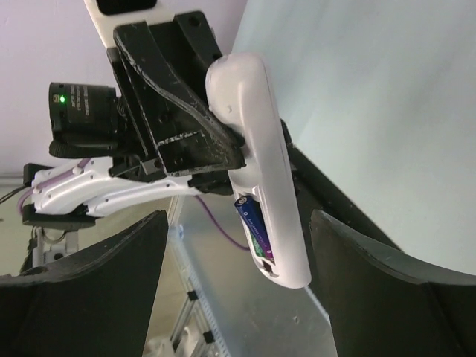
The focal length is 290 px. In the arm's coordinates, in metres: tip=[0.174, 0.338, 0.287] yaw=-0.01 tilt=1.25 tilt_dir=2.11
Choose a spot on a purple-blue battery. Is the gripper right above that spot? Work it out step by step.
Purple-blue battery: at (248, 208)
Spot straight below the gripper: (263, 212)
Offset right in the image ≈ -0.007 m
Offset up in the image ≈ 0.002 m
Image right, in the arm's axes = (cos(yaw), sin(yaw)) = (cos(-0.01), sin(-0.01)) = (1.000, -0.010)
Image up, in the arm's axes = (-sin(yaw), cos(yaw)) = (0.010, 1.000)
Move = offset right × image right + offset up × image up = -0.007 × (1.000, -0.010) + 0.002 × (0.010, 1.000) = (-0.007, 0.002) m
Target = tip + move = (0.174, 0.338) + (-0.007, 0.002) = (0.167, 0.340) m
Distance to move = √((-0.007)² + 0.002²) = 0.007 m
Lined up (within 0.02 m)? 0.007 < 0.02, so yes
